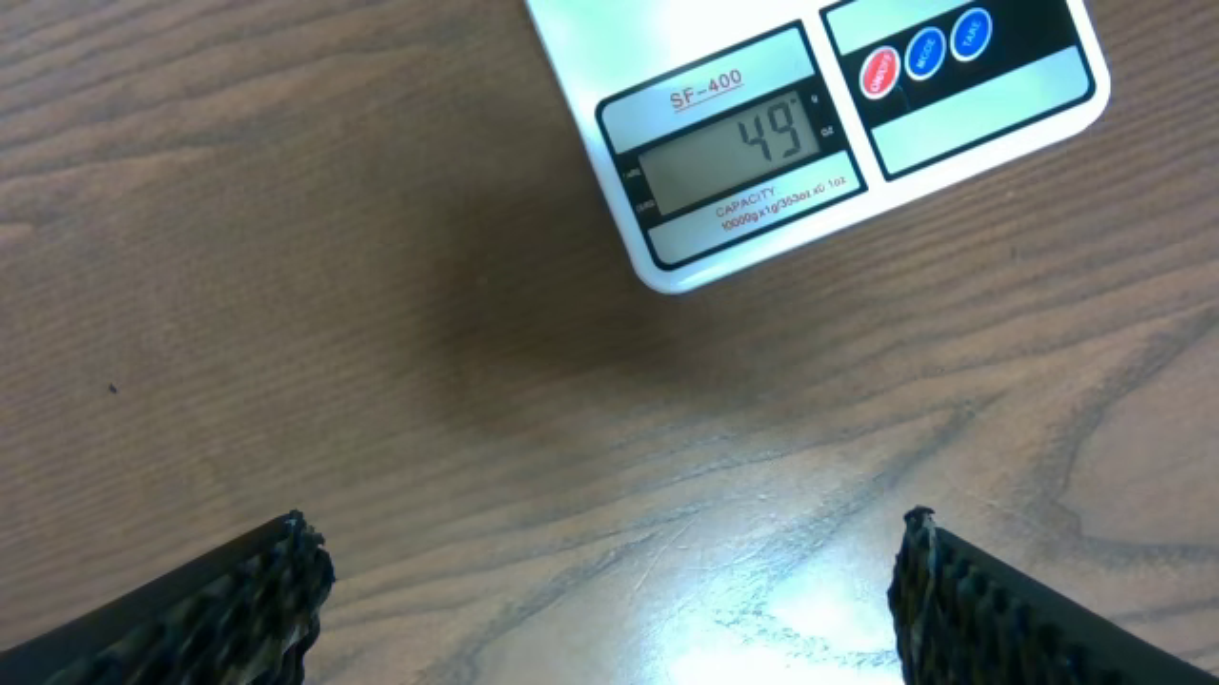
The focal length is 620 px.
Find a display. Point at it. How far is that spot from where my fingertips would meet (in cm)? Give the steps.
Where the fingertips would meet: pixel (604, 561), depth ≈ 9.5 cm
Display: pixel (759, 139), depth ≈ 18.4 cm
Forward = object depth − fingertip depth = 18.4 − 9.5 = 8.9 cm
Right of the fingertips ≈ 4.5 cm
Down from the fingertips ≈ -9.4 cm
Distance = √(forward² + right² + down²) = √(8.9² + 4.5² + (-9.4)²) = 13.7 cm
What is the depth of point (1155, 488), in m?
0.19
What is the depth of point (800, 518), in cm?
19.2
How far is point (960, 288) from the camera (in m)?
0.19
